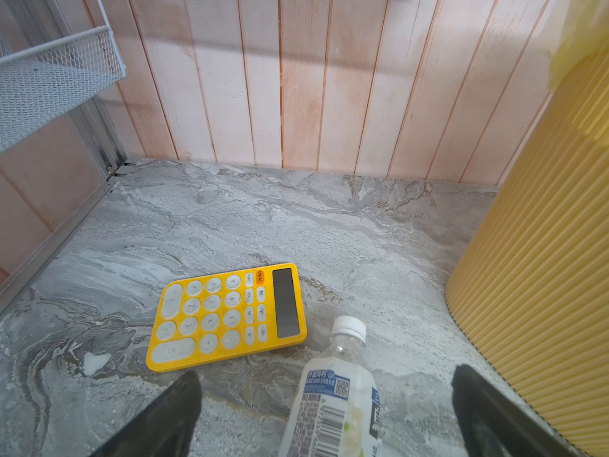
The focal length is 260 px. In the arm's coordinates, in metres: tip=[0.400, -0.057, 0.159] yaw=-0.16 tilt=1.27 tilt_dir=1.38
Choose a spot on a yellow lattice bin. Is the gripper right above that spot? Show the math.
Yellow lattice bin: pixel (574, 288)
Going straight down, the gripper lands at: (314, 431)
Error right in the image: about 0.163 m
Error up in the image: about 0.063 m
Image right, in the arm's axes = (cos(yaw), sin(yaw)) = (cos(-0.16), sin(-0.16)) = (0.987, -0.159)
Image up, in the arm's axes = (-sin(yaw), cos(yaw)) = (0.159, 0.987)
Move = error right * image right + error up * image up = 0.163 * (0.987, -0.159) + 0.063 * (0.159, 0.987) = (0.171, 0.036) m
Target = tip + move = (0.400, -0.057) + (0.171, 0.036) = (0.571, -0.021) m
Distance to move = sqrt(0.171^2 + 0.036^2) = 0.175 m
Lined up (within 0.02 m)? 0.175 >= 0.02, so no
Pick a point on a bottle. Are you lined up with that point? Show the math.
Bottle: pixel (332, 427)
Going straight down, the gripper lands at: (314, 431)
Error right in the image: about 0.012 m
Error up in the image: about 0.002 m
Image right, in the arm's axes = (cos(yaw), sin(yaw)) = (cos(-0.16), sin(-0.16)) = (0.987, -0.159)
Image up, in the arm's axes = (-sin(yaw), cos(yaw)) = (0.159, 0.987)
Move = error right * image right + error up * image up = 0.012 * (0.987, -0.159) + 0.002 * (0.159, 0.987) = (0.012, 0.000) m
Target = tip + move = (0.400, -0.057) + (0.012, 0.000) = (0.412, -0.057) m
Distance to move = sqrt(0.012^2 + 0.000^2) = 0.012 m
Lined up (within 0.02 m)? 0.012 < 0.02, so yes
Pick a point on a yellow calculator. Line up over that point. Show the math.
Yellow calculator: pixel (236, 313)
Going straight down, the gripper lands at: (314, 431)
Error right in the image: about -0.075 m
Error up in the image: about 0.094 m
Image right, in the arm's axes = (cos(yaw), sin(yaw)) = (cos(-0.16), sin(-0.16)) = (0.987, -0.159)
Image up, in the arm's axes = (-sin(yaw), cos(yaw)) = (0.159, 0.987)
Move = error right * image right + error up * image up = -0.075 * (0.987, -0.159) + 0.094 * (0.159, 0.987) = (-0.059, 0.105) m
Target = tip + move = (0.400, -0.057) + (-0.059, 0.105) = (0.341, 0.048) m
Distance to move = sqrt((-0.059)^2 + 0.105^2) = 0.120 m
Lined up already (within 0.02 m)? 0.120 >= 0.02, so no
